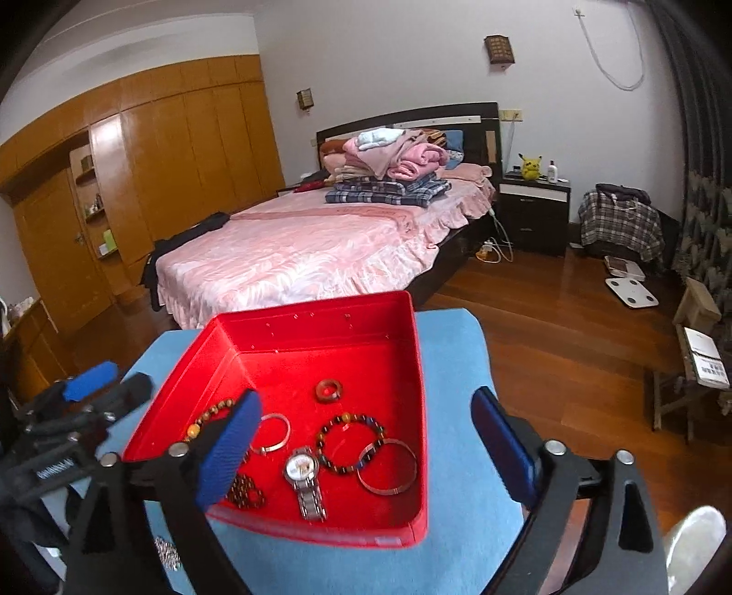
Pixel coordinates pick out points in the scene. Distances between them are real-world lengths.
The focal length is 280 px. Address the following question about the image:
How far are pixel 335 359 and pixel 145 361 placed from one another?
1.188 ft

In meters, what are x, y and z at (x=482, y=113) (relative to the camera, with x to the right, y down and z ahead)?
(0.868, -1.480, 1.569)

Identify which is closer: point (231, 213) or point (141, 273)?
point (141, 273)

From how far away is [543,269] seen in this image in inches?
55.02

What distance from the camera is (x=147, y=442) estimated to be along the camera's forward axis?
0.181 m

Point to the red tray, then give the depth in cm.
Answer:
(316, 339), 33.1 cm

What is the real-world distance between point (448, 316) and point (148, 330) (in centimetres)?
230.0

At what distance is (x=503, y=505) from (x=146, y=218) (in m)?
3.327

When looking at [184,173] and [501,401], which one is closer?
[501,401]

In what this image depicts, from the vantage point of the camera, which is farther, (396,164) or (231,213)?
(231,213)

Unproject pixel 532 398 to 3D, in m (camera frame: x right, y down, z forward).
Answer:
(0.533, 0.277, 0.758)

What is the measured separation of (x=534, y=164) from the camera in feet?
4.372

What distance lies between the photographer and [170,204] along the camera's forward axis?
233.5cm

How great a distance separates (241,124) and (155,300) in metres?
2.480

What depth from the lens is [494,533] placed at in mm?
134

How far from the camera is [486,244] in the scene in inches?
64.16

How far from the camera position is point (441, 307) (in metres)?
1.260

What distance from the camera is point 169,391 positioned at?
8.96 inches

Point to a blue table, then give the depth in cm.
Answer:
[458,366], 28.2 cm
